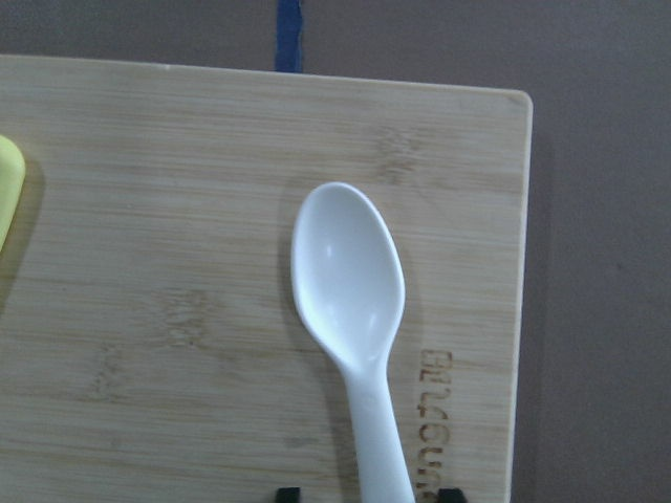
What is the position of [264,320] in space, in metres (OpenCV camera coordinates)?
(-0.023, 0.022, 0.159)

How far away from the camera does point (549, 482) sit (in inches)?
6.63

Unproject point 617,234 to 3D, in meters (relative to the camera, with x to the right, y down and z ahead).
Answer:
(0.098, -0.007, 0.170)

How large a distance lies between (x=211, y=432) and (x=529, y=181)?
0.14 m

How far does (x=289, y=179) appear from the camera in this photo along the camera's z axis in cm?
16.1

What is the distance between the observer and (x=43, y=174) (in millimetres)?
160

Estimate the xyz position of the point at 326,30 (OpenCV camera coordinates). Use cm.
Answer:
(-0.3, -7.9, 17.2)

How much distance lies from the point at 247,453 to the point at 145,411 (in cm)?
3.6

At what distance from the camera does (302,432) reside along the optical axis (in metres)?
0.16

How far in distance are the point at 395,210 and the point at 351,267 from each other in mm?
24

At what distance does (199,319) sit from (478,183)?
101 mm

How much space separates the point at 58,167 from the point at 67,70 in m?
0.03

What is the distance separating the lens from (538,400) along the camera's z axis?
0.17 meters

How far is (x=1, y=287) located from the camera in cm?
16.0

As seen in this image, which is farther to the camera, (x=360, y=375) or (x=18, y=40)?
(x=18, y=40)

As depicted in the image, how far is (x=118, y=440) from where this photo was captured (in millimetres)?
158

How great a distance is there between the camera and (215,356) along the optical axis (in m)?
0.16

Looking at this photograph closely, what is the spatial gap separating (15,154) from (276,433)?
12.4 centimetres

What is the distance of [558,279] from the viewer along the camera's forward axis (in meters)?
0.17

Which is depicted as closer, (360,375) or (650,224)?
(360,375)
